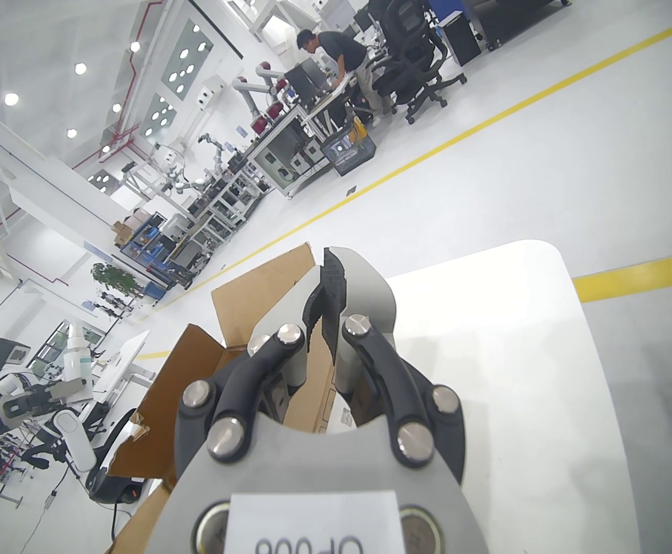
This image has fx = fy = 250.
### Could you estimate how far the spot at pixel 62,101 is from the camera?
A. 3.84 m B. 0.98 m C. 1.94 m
A.

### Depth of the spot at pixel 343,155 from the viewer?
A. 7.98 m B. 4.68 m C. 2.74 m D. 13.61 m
C.

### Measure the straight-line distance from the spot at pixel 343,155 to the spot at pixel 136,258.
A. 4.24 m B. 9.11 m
A.

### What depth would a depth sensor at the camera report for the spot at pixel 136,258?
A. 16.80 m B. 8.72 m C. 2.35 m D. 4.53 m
D.

